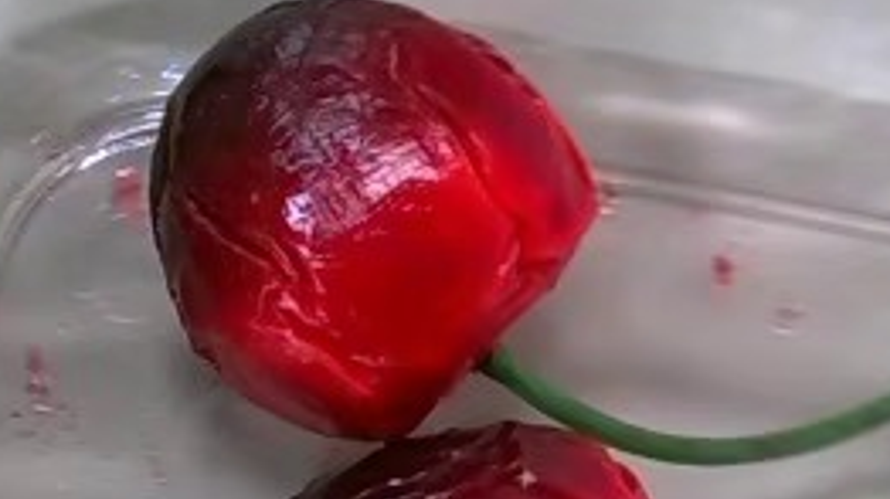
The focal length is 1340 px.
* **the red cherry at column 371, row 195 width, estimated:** 3.0 cm.
